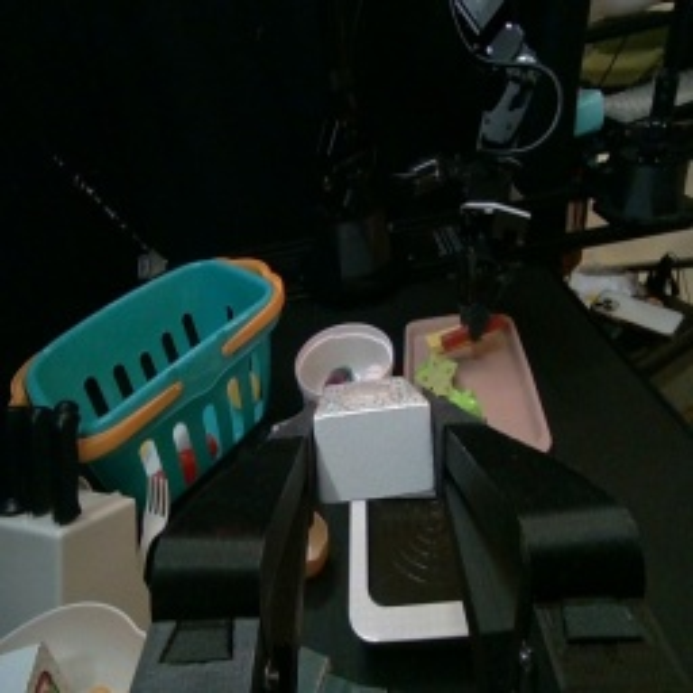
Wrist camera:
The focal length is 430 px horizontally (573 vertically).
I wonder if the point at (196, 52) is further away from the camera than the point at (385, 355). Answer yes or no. Yes.
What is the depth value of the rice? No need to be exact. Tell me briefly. I can't spot any rice.
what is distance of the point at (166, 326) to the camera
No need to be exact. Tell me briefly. Somewhere near 0.61 metres.
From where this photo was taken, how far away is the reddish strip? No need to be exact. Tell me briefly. That's 0.59 metres.
